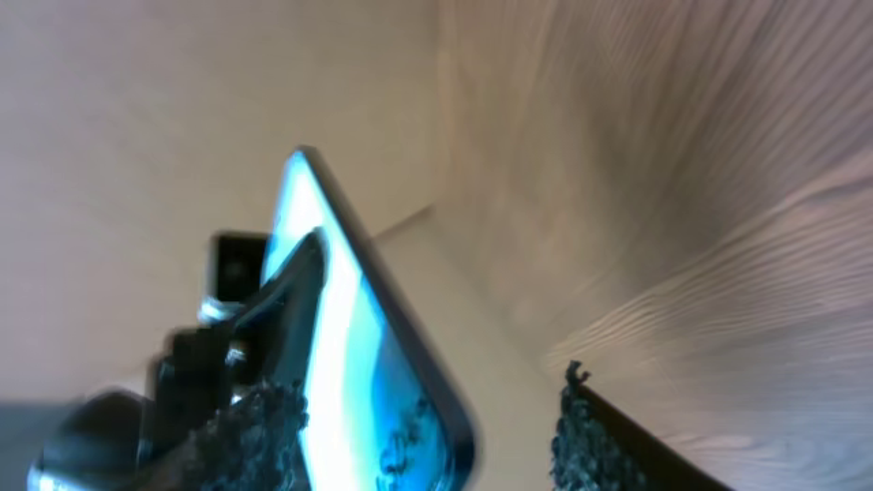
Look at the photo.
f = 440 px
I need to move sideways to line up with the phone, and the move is 1.1cm left.
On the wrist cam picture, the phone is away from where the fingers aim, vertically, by 1.5cm down.
